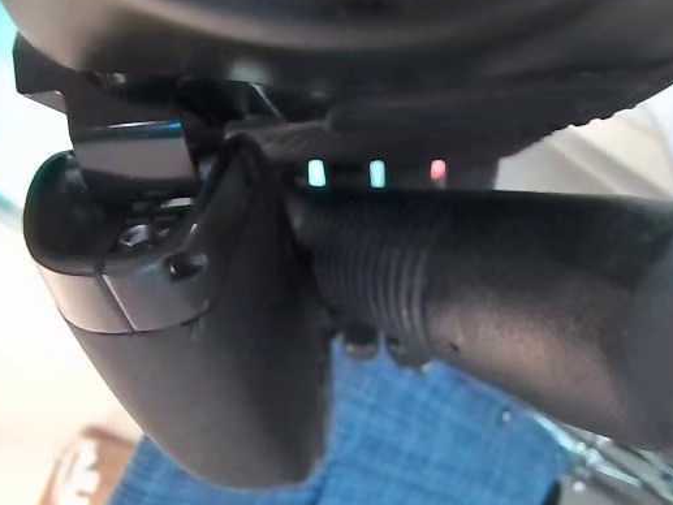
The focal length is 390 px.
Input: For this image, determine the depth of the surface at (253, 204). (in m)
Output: It's 0.069 m away.
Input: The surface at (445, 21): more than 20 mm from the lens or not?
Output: yes
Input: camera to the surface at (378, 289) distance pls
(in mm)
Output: Looks like 75 mm.
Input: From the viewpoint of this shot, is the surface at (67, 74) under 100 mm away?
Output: yes
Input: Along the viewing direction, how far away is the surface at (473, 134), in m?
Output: I'd estimate 0.065 m.
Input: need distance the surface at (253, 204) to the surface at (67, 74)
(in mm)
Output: ~30 mm
